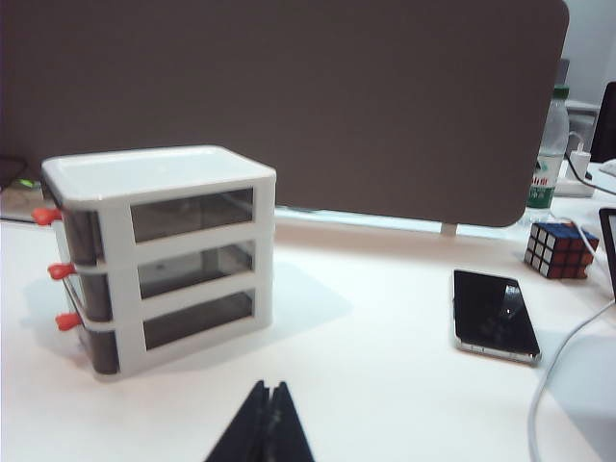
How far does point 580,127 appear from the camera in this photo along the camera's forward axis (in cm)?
266.6

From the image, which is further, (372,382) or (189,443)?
(372,382)

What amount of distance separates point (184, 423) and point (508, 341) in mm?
292

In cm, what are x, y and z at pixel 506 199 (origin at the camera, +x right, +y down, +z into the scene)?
(27.8, -4.3, 63.2)

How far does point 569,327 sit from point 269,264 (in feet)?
1.033

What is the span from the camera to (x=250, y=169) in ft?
1.272

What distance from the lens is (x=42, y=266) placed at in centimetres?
52.8

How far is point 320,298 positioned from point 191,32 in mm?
414

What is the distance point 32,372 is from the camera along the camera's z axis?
1.171 feet

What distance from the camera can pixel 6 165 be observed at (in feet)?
2.509

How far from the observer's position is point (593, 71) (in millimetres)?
3148

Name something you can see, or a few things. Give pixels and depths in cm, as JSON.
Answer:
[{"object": "puzzle cube", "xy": [560, 247], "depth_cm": 54.0}, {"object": "dark phone", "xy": [494, 313], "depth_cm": 45.4}]

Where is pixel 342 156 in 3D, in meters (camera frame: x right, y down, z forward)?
(0.043, -0.109, 0.650)

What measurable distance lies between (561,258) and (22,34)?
825mm

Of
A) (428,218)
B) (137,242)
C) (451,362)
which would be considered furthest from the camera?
(428,218)

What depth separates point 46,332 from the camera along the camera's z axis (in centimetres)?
40.7

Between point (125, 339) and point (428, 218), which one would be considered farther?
point (428, 218)

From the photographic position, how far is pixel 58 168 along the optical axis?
0.359 meters
